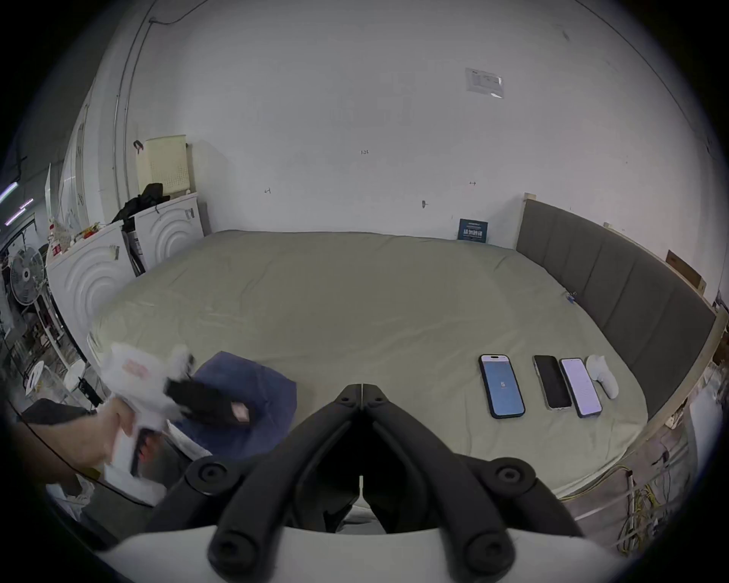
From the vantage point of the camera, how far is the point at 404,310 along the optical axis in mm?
547

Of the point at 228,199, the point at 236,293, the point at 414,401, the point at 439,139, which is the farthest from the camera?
the point at 228,199

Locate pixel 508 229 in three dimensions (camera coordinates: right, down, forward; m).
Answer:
(0.866, -0.378, 1.083)

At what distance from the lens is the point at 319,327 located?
1.596ft

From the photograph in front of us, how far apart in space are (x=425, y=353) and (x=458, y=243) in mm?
829

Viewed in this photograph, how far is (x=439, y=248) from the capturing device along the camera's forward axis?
0.972m

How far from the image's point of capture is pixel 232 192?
4.078ft

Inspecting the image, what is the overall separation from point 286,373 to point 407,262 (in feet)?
1.985

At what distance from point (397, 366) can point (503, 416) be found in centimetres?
22.3

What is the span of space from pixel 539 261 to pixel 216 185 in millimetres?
2054

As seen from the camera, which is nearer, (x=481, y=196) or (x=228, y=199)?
(x=481, y=196)

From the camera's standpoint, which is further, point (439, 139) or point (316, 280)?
point (439, 139)

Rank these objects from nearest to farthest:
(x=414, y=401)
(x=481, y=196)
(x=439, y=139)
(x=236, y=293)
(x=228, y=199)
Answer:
(x=414, y=401)
(x=236, y=293)
(x=439, y=139)
(x=481, y=196)
(x=228, y=199)

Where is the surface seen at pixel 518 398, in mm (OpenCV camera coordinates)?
(290, 200, 307)

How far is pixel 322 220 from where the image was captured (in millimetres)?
1259

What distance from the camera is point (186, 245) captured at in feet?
3.798

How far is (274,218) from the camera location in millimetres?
1299

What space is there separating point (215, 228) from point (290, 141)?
36.34 inches

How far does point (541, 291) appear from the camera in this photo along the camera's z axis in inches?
23.11

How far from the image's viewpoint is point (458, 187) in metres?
1.037

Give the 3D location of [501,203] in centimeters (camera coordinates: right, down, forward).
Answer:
(79.0, -51.4, 102.0)

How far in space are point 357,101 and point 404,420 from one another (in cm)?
134.7

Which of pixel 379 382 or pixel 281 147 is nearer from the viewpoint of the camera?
pixel 379 382
